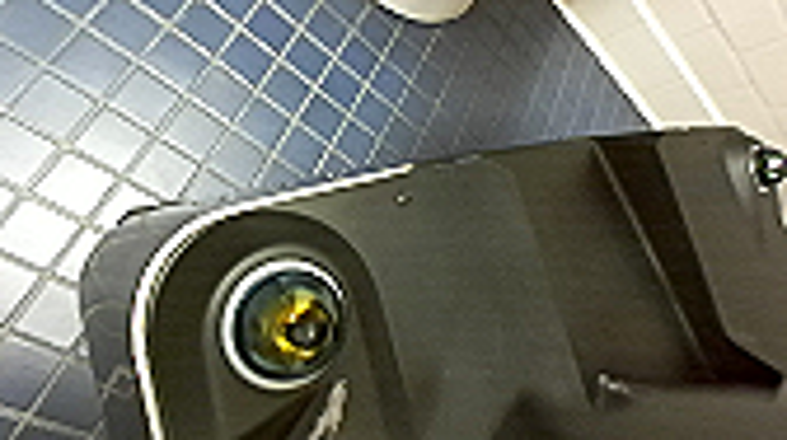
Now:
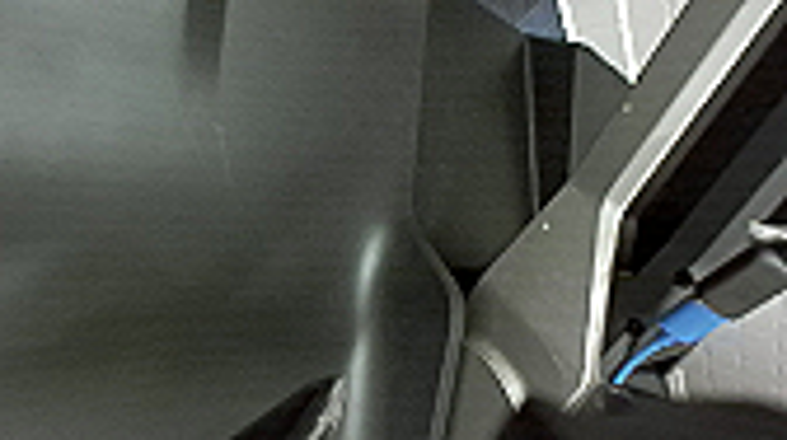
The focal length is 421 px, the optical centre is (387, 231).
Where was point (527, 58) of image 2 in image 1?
[605, 165]
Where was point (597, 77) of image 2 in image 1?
[685, 154]
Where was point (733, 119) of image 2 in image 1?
out of view
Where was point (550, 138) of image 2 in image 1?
[666, 240]
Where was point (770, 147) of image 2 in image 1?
out of view
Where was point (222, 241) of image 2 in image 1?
out of view
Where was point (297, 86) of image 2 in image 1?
[476, 407]
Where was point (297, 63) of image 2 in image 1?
[468, 386]
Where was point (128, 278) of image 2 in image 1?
out of view
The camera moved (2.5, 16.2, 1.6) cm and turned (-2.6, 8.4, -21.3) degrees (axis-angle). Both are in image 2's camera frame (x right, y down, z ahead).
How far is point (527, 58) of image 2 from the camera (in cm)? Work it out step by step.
In image 1: (605, 165)
Lens distortion: small
With the camera's turn undone = (605, 165) rotated by (2.6, -8.4, 21.3) degrees = (545, 219)
Parallax in y = 219 - 58 = 161 px
Pixels from centre = 219 - 231 = -12 px
Depth = (focal length * move down - pixels from centre * move ahead) / parallax = (421 * 16.2 - (-12) * 1.6) / 161 = (6820.2 - (-19.2)) / 161 = 6839.4 / 161 = 42.5 cm
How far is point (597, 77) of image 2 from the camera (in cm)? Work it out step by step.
In image 1: (685, 154)
Lens distortion: small
With the camera's turn undone = (685, 154) rotated by (2.6, -8.4, 21.3) degrees = (612, 236)
Parallax in y = 236 - 77 = 159 px
Pixels from centre = 236 - 231 = 5 px
Depth = (focal length * move down - pixels from centre * move ahead) / parallax = (421 * 16.2 - 5 * 1.6) / 159 = (6820.2 - 8) / 159 = 6812.2 / 159 = 42.8 cm
